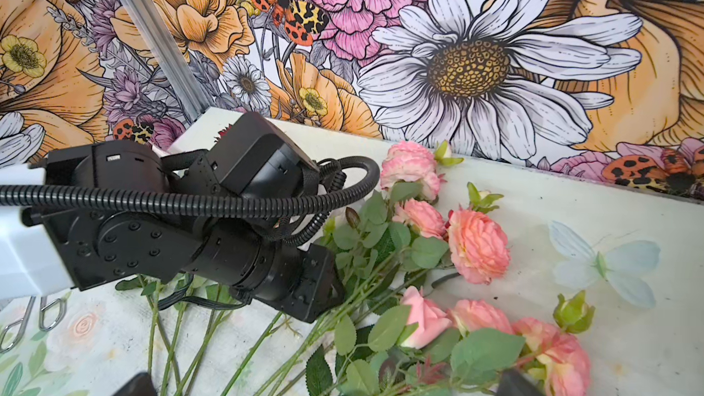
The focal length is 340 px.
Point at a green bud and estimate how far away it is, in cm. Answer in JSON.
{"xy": [573, 312], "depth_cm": 30.7}
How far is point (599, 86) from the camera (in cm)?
38.8
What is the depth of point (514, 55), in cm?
41.5
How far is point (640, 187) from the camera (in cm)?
44.2
